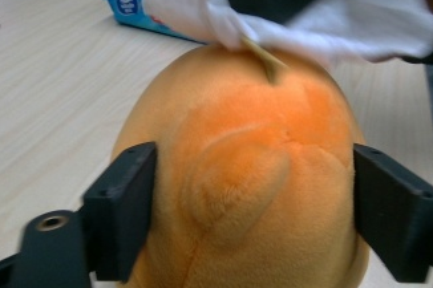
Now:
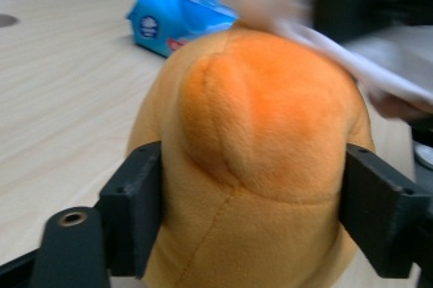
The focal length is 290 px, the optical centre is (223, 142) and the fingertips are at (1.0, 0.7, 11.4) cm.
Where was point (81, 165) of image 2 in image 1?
[84, 155]
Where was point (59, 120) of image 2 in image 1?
[56, 115]
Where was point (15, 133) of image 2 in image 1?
[17, 136]
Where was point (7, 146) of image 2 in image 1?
[12, 150]
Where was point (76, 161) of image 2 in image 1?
[78, 152]
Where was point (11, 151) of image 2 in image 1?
[16, 155]
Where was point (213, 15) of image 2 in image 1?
out of view
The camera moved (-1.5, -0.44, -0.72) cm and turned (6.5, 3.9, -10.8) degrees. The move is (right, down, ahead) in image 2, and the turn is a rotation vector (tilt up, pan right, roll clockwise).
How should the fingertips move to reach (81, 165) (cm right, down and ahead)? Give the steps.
Same point in image 1: (84, 155)
Lens distortion: small
With the camera's turn undone = (84, 155) rotated by (-6.5, -3.9, 10.8) degrees = (55, 160)
Parallax in x = 55 − 81 = -26 px
Pixels from centre = 55 − 223 = -168 px
Depth = (focal length × move right − pixels from centre × move ahead) ÷ parallax = (290 × (-1.5) − (-168) × (-0.72)) ÷ (-26) = (-435 − 120.96) ÷ (-26) = -555.96 ÷ (-26) = 21.4 cm
Right of the camera = (x − centre x) × depth ÷ focal length = (81 − 223) × 21.4 ÷ 290 = -10.5 cm
Down from the camera = (y − centre y) × depth ÷ focal length = (165 − 142) × 21.4 ÷ 290 = 1.7 cm
From the fingertips = (right, down, depth) − fingertips = (-10.5, 1.7, 21.4) − (1.0, 0.7, 11.4) = (-11.5, 1.0, 10.0) cm
Between the fingers? no
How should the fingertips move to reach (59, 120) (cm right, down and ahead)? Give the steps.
Same point in image 1: (56, 115)
Lens distortion: small
With the camera's turn undone = (56, 115) rotated by (-6.5, -3.9, 10.8) degrees = (36, 114)
Parallax in x = 36 − 59 = -23 px
Pixels from centre = 36 − 223 = -187 px
Depth = (focal length × move right − pixels from centre × move ahead) ÷ parallax = (290 × (-1.5) − (-187) × (-0.72)) ÷ (-23) = (-435 − 134.64) ÷ (-23) = -569.64 ÷ (-23) = 24.8 cm
Right of the camera ≈ -14.2 cm
Down from the camera ≈ -1.9 cm
From the fingertips = (right, down, depth) − fingertips = (-14.2, -1.9, 24.8) − (1.0, 0.7, 11.4) = (-15.2, -2.6, 13.4) cm
Between the fingers? no
